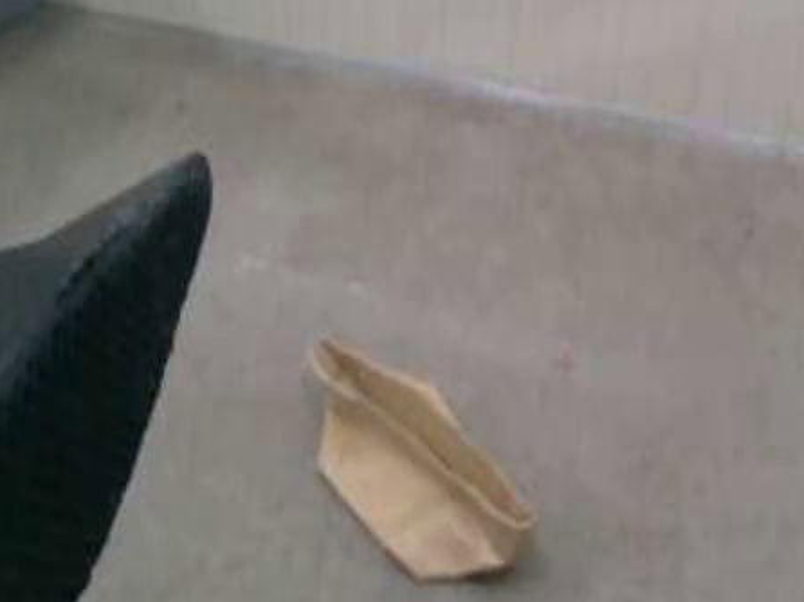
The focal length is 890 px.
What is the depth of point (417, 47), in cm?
118.1
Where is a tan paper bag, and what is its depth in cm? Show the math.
Pixel: (417, 460)
Edges: (313, 355), (497, 576)
Apparent size = sqrt((497 - 313)**2 + (576 - 355)**2) = 288 px
Actual size ~ 20.4 cm
Distance = focal length * actual size / apparent size = 890 * 20.4 / 288 = 63.0 cm
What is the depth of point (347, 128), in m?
1.045
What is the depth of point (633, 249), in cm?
90.5
